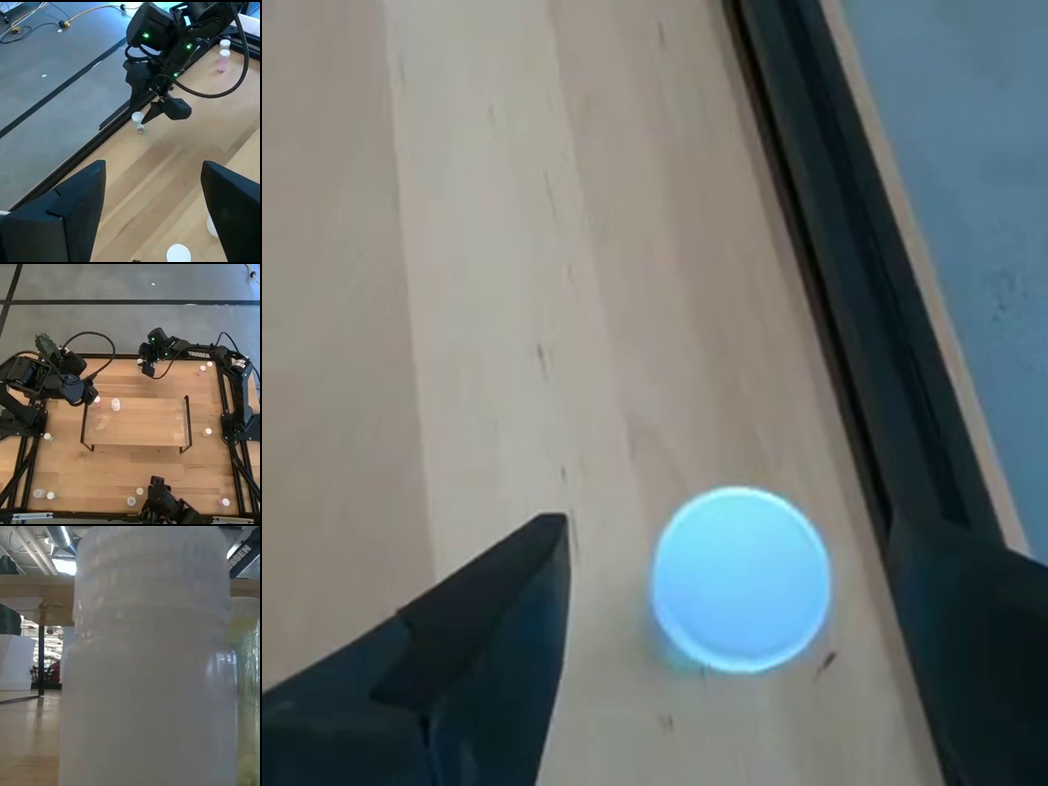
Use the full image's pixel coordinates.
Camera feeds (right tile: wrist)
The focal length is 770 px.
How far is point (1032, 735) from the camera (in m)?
0.076
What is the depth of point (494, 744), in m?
0.072
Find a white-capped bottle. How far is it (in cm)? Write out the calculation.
Pixel: (740, 579)
Opposite edges: (741, 487), (741, 674)
Size in pixels = 674 - 487 = 187 px
Physical size ≈ 2.6 cm
Distance from the camera = focal length · physical size / size in pixels = 770 · 2.6 / 187 = 10.7 cm
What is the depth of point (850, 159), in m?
0.193
